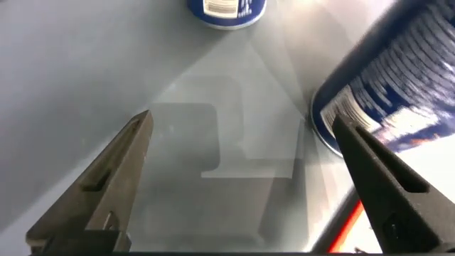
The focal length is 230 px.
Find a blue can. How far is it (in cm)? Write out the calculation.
Position in the image: (226, 14)
Opposite edges: (194, 14), (262, 14)
Size in pixels = 262 - 194 = 68 px
Physical size ≈ 5.3 cm
Depth = focal length × physical size / size in pixels = 230 × 5.3 / 68 = 17.9 cm
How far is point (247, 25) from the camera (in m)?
0.184
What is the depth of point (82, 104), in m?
0.161
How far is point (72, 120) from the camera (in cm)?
15.6
